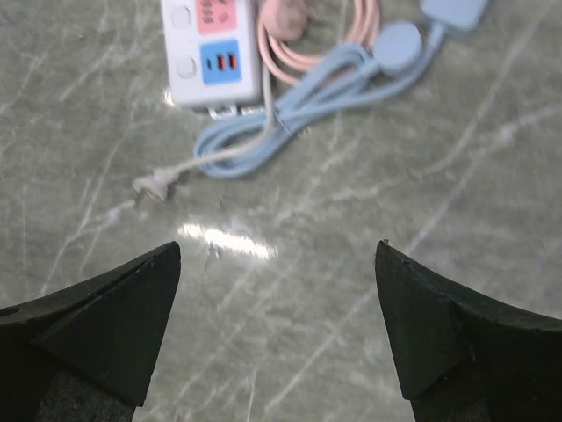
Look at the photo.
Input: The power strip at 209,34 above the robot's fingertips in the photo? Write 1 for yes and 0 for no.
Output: 1
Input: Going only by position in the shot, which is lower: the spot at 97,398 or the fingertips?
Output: the spot at 97,398
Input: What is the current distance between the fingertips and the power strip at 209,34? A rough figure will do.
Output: 22 centimeters
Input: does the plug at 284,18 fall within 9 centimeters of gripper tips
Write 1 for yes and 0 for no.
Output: 0
